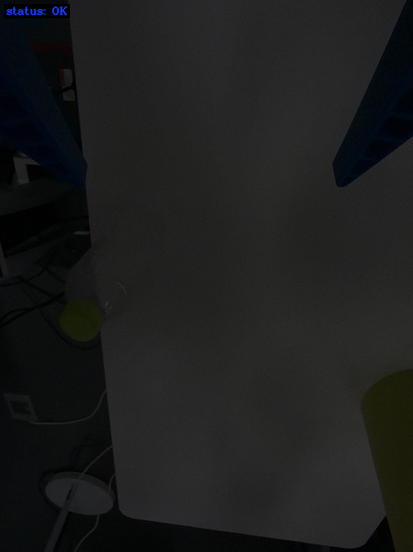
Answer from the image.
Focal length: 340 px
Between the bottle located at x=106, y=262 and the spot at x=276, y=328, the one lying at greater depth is the spot at x=276, y=328.
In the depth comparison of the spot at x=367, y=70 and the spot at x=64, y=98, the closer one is the spot at x=367, y=70.
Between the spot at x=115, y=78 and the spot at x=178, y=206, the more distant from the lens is the spot at x=178, y=206.
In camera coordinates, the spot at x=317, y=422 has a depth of 0.600 metres.
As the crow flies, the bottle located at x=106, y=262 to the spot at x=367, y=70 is 0.313 metres.
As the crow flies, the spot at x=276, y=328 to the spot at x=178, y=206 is 0.229 metres.
